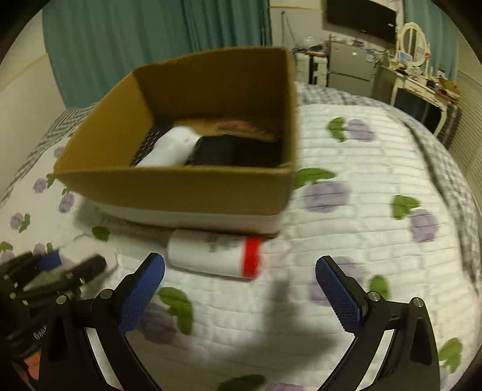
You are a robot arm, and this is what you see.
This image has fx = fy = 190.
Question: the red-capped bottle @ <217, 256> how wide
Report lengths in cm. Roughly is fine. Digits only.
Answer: 3

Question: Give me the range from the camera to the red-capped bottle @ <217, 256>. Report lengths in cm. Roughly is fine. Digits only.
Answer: 14

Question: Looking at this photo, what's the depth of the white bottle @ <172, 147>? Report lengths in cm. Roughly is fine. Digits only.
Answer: 18

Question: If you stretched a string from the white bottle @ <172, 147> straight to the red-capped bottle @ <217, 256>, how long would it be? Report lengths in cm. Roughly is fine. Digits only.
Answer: 12

